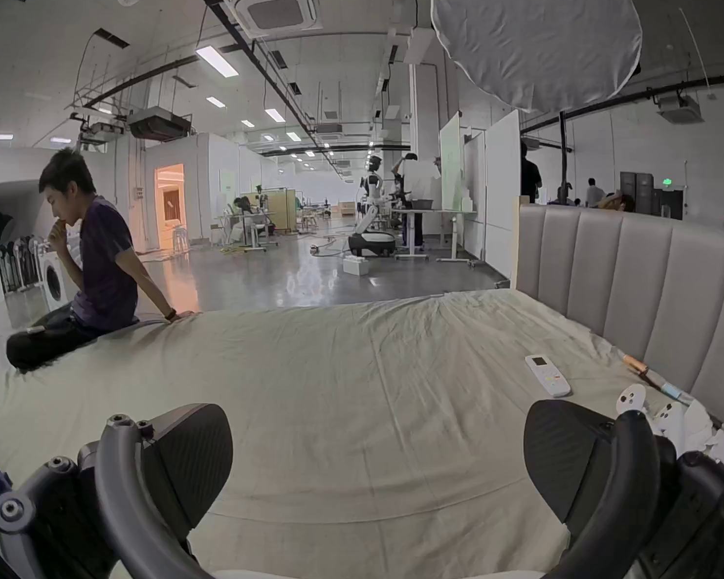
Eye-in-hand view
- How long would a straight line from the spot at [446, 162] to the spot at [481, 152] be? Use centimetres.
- 96 centimetres
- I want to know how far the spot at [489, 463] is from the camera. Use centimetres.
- 33 centimetres
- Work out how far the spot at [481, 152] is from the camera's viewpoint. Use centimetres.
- 308 centimetres
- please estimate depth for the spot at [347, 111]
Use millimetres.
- 5897 millimetres
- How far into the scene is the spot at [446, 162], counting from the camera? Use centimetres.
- 399 centimetres
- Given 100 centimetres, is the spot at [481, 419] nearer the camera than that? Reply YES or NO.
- YES
